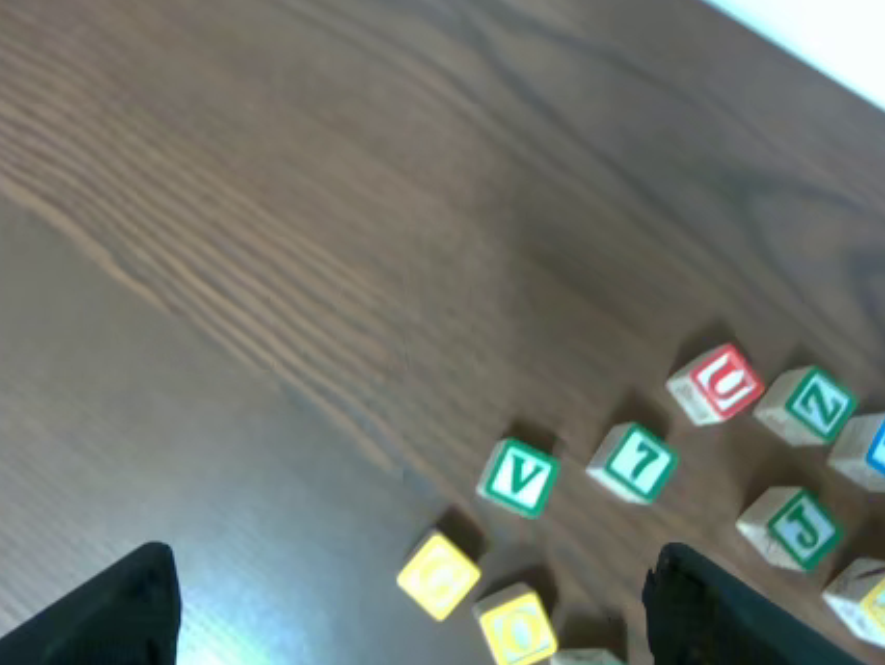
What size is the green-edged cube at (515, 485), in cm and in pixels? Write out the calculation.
Physical size ~ 3.3 cm
Edges: (505, 508), (533, 447)
Size in pixels = sqrt((533 - 505)**2 + (508 - 447)**2) = 67 px
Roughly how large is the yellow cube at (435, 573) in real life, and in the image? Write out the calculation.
Physical size ~ 3.2 cm
Edges: (413, 553), (462, 598)
Size in pixels = sqrt((462 - 413)**2 + (598 - 553)**2) = 67 px
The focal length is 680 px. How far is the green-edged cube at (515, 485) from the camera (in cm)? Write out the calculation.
Depth = focal length * physical size / size in pixels = 680 * 3.3 / 67 = 33.5 cm
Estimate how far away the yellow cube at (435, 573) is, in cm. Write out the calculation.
Depth = focal length * physical size / size in pixels = 680 * 3.2 / 67 = 32.5 cm
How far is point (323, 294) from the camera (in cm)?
38.2
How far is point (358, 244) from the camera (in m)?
0.388
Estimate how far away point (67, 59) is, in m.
0.406
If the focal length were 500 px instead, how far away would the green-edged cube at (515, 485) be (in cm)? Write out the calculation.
Depth = focal length * physical size / size in pixels = 500 * 3.3 / 67 = 24.6 cm
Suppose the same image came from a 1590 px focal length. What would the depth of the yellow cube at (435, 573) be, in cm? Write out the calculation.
Depth = focal length * physical size / size in pixels = 1590 * 3.2 / 67 = 75.9 cm
